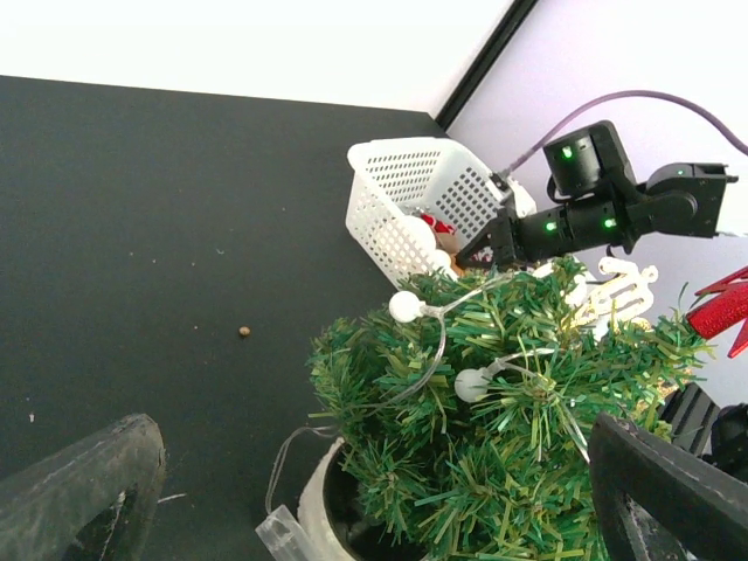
<question>Which way is the thin red ornament near (x=726, y=310) from the fingertips, left or right, and how far, in inches? Answer in a sentence.</question>
<answer>For the fingers to line up with the thin red ornament near (x=726, y=310), the hand should shift 4.8 inches to the right.</answer>
<question>how far forward along the gripper's axis is the thin red ornament near (x=726, y=310) relative to the finger tips
Answer in inches. Answer in a sentence.</question>
<answer>Ignoring sideways offset, the thin red ornament near (x=726, y=310) is ahead of the fingertips along the gripper's axis by 2.8 inches.</answer>
